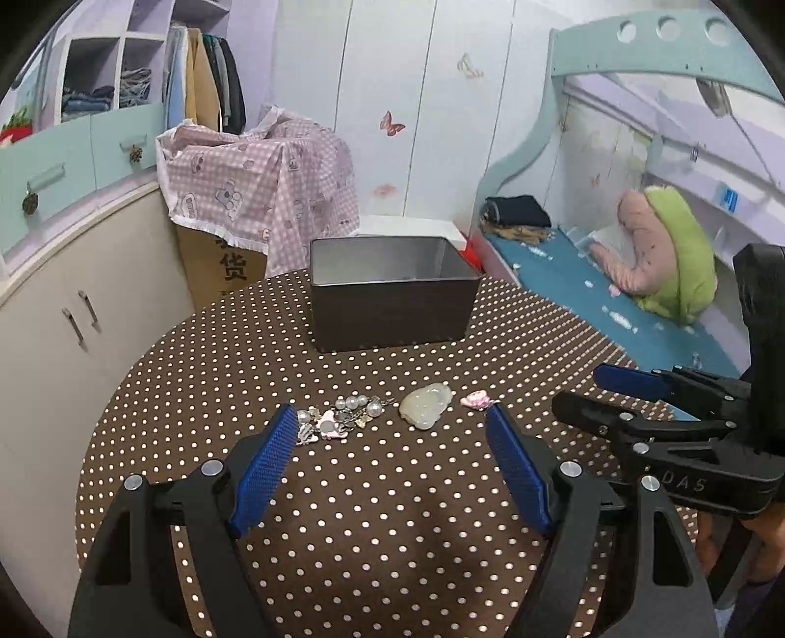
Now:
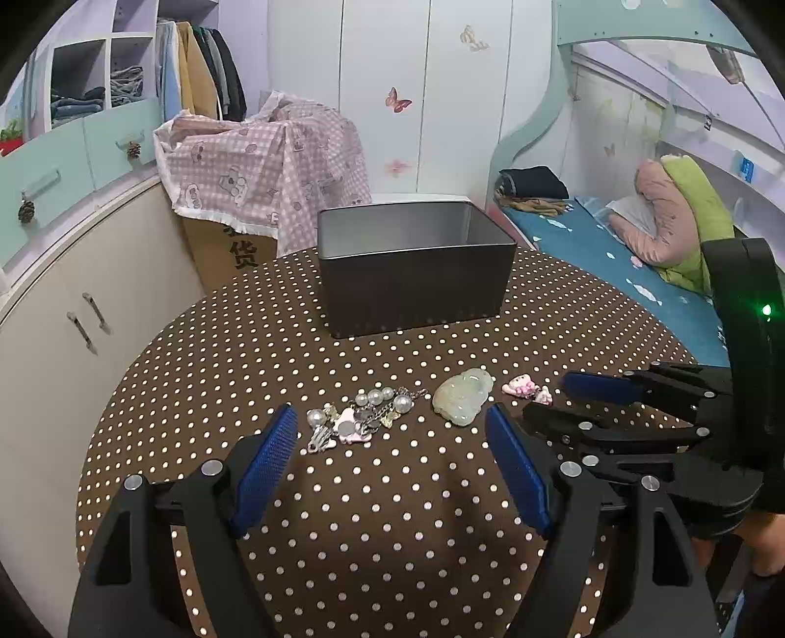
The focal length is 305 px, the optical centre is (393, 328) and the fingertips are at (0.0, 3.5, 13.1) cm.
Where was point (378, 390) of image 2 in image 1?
[354, 397]
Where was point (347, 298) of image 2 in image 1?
[334, 320]
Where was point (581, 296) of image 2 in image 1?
[543, 323]
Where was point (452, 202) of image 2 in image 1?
[430, 237]
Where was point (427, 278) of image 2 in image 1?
[401, 306]
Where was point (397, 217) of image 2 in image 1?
[381, 250]
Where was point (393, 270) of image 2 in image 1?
[375, 298]
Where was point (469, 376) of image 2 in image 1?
[432, 389]
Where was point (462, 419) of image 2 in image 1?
[424, 424]
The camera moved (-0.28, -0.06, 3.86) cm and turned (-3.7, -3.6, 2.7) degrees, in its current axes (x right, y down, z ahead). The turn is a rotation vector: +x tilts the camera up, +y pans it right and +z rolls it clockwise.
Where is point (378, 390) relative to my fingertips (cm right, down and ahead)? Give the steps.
Same point in image 1: (354, 397)
Lens distortion: small
Corrected for the turn = (354, 397) rotated by (3.7, 3.6, -2.7) degrees = (376, 378)
Parallax in y = 378 - 390 = -12 px
Pixels from centre = 378 - 328 = 50 px
Depth = (focal length * move down - pixels from centre * move ahead) / parallax = (305 * (-0.06) - 50 * 3.86) / (-12) = (-18.3 - 193) / (-12) = -211.3 / (-12) = 17.6 cm
Right of the camera = (x - centre x) * depth / focal length = (378 - 393) * 17.6 / 305 = -0.9 cm
Down from the camera = (y - centre y) * depth / focal length = (390 - 328) * 17.6 / 305 = 3.6 cm
From the fingertips = (right, down, depth) - fingertips = (-0.9, 3.6, 17.6) - (0.0, 3.5, 13.1) = (-0.9, 0.1, 4.5) cm
Would closing now pinch that exact spot? no
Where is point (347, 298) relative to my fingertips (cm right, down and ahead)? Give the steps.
Same point in image 1: (334, 320)
Lens distortion: small
Corrected for the turn = (334, 320) rotated by (3.7, 3.6, -2.7) degrees = (353, 303)
Parallax in x = 353 - 347 = 6 px, too small to triangulate
Depth ≈ 20.5 cm
Right of the camera = (x - centre x) * depth / focal length = (347 - 393) * 20.5 / 305 = -3.1 cm
Down from the camera = (y - centre y) * depth / focal length = (298 - 328) * 20.5 / 305 = -2.0 cm
From the fingertips = (right, down, depth) - fingertips = (-3.1, -2.0, 20.5) - (0.0, 3.5, 13.1) = (-3.1, -5.5, 7.4) cm
Would closing now pinch that exact spot? no
